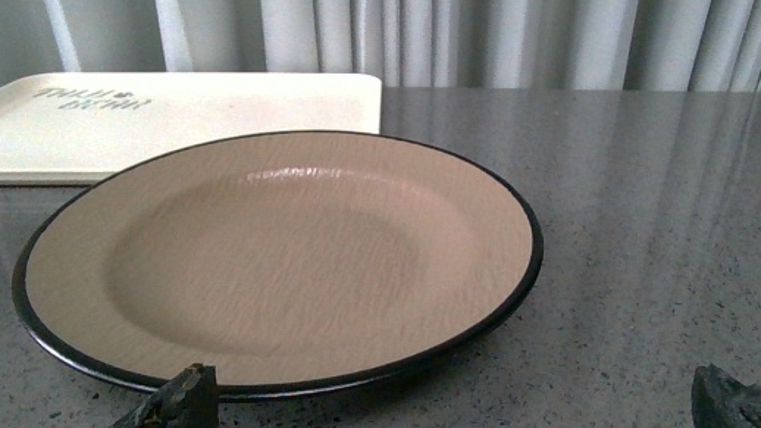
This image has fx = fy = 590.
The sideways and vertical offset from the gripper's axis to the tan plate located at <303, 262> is 5.4 centimeters left and 8.3 centimeters down.
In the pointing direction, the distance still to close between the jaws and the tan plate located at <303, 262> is 17.7 centimeters.
